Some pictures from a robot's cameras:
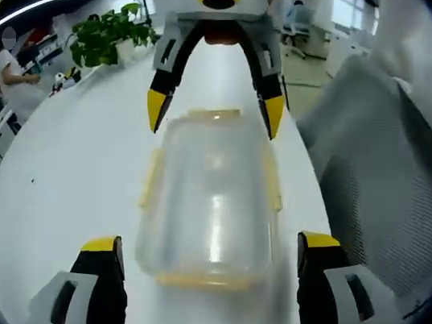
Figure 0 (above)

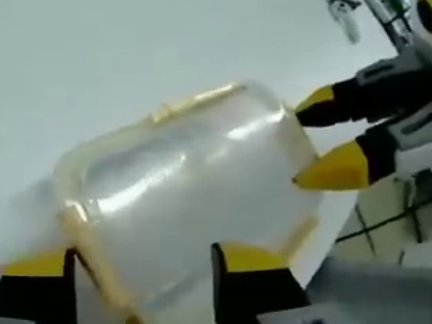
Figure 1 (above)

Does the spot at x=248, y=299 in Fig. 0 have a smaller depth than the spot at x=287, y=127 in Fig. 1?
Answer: yes
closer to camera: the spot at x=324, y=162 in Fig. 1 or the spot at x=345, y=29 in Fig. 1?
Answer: spot at x=324, y=162 in Fig. 1
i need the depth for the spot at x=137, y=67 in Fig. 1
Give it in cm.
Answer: 23.7
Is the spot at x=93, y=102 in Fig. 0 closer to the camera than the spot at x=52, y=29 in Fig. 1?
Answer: no
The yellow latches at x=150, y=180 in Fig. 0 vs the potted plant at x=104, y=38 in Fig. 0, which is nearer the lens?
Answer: yellow latches
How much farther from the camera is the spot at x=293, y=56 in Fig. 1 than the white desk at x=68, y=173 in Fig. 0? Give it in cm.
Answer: 18.9
